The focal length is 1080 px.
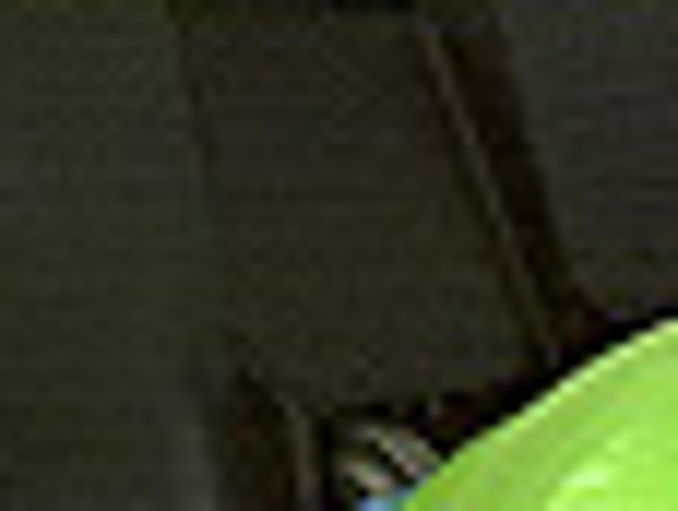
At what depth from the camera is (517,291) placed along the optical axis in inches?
23.79

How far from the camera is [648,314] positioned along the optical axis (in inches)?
24.04

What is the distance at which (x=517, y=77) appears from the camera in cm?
62.7

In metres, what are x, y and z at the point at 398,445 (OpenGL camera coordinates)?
(0.021, -0.071, -0.415)

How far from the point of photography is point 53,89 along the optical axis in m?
0.477

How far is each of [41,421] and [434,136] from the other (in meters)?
0.298

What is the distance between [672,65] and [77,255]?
38.5cm

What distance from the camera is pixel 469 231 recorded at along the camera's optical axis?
0.613 metres

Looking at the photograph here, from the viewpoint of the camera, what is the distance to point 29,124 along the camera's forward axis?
18.37 inches

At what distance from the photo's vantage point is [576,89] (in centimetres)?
64.4

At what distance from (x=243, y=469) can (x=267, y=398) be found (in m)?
0.031

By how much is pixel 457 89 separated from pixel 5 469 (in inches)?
13.85

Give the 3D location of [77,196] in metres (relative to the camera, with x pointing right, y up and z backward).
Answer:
(-0.114, 0.027, -0.464)

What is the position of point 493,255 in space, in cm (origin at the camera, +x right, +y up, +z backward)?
(7.8, -0.1, -61.3)

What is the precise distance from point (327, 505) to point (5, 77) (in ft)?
0.763

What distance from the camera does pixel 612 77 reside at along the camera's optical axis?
0.659m

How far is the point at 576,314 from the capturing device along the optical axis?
0.594 meters

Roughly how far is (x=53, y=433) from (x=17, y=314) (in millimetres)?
53
